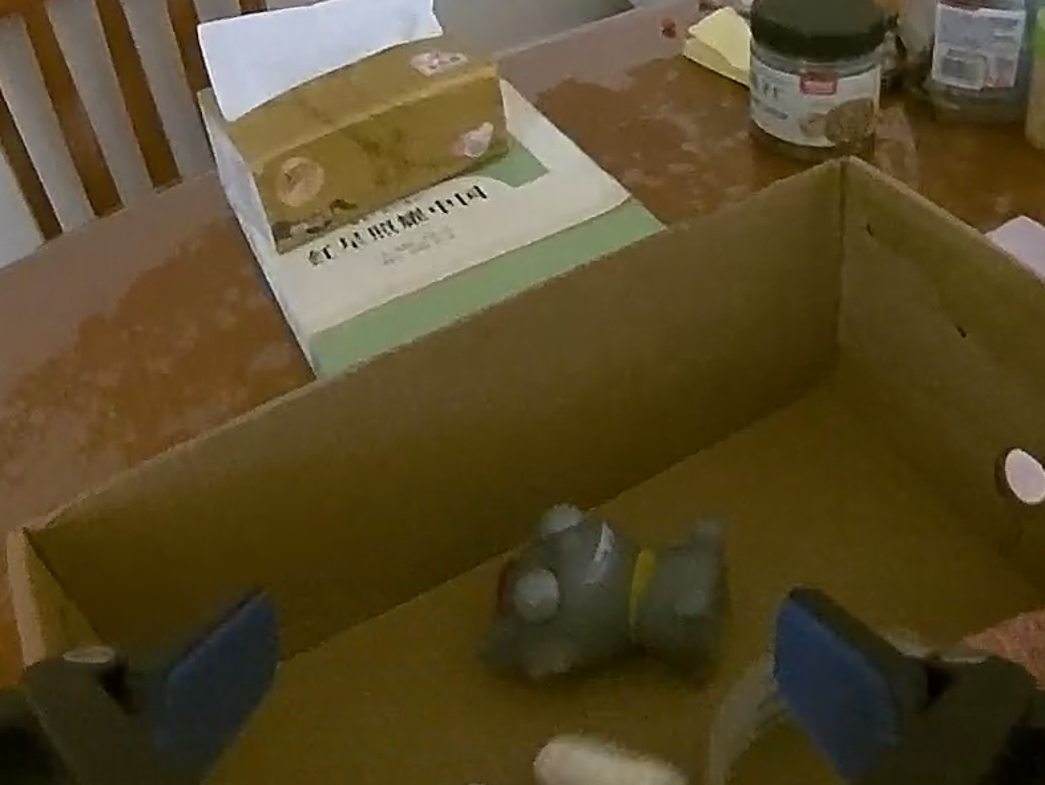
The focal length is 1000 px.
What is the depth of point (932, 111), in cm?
52.5
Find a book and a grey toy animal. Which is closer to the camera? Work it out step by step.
Book: at (452, 250), depth ≈ 44.4 cm
Grey toy animal: at (585, 599), depth ≈ 28.2 cm
Compare the depths: 28.2 < 44.4
Answer: grey toy animal
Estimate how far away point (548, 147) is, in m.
0.49
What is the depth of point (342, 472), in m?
0.28
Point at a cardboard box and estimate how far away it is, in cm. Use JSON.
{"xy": [407, 119], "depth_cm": 45.0}
